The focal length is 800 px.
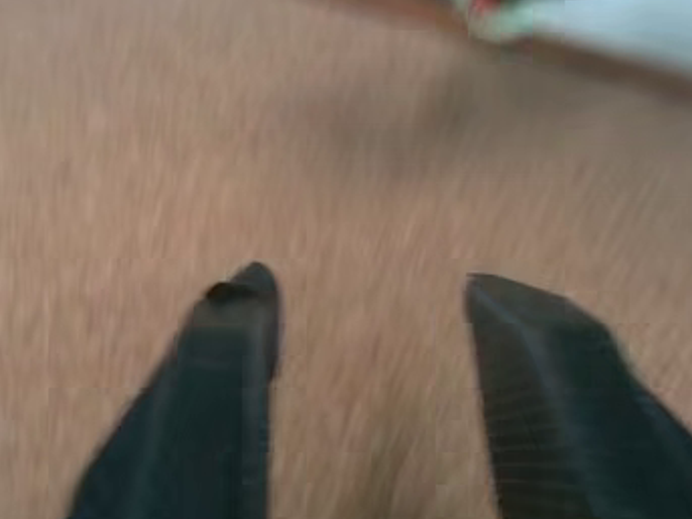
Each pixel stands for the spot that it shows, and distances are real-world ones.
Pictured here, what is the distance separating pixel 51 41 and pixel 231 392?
8.14 inches

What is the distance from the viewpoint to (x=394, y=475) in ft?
0.444

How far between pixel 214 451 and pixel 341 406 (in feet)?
0.271

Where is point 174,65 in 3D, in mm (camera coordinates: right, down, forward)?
(-52, -59, 237)

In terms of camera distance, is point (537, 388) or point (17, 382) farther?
point (17, 382)

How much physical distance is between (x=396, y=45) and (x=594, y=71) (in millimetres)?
65

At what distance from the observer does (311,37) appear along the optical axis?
0.859ft

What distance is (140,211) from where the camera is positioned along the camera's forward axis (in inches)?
7.18

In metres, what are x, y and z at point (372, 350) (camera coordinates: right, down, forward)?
(0.005, 0.018, 0.157)

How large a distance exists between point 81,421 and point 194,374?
7.5 centimetres

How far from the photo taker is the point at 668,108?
250 mm

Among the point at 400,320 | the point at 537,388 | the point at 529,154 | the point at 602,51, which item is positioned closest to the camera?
the point at 537,388

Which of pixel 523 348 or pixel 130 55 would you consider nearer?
pixel 523 348

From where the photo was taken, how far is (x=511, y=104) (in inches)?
9.50

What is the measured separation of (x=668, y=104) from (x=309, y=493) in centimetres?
18.4

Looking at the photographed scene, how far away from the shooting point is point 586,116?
240mm

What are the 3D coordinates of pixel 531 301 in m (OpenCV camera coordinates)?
(0.021, 0.005, 0.091)

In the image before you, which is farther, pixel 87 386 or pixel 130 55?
pixel 130 55

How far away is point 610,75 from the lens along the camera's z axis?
0.857 feet

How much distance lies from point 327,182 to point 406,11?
110 millimetres

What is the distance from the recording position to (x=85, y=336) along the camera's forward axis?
151 millimetres

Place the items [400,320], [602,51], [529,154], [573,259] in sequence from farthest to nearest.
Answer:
[602,51] → [529,154] → [573,259] → [400,320]

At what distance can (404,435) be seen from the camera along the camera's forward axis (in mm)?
142
